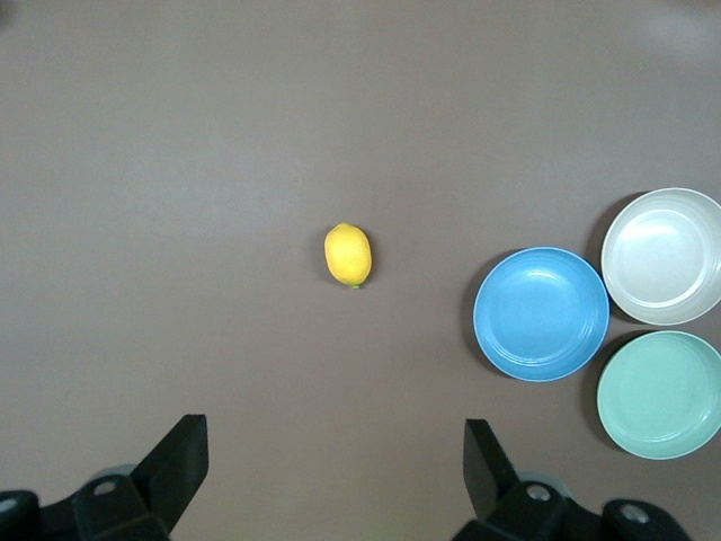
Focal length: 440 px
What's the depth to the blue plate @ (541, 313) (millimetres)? 648 mm
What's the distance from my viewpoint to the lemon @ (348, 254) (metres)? 0.585 m
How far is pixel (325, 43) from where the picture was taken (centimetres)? 61.3 cm
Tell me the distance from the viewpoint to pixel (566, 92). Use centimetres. 62.2 cm
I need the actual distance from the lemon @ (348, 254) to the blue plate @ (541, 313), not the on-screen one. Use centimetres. 30.4 cm
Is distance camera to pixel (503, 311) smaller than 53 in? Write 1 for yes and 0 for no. 1
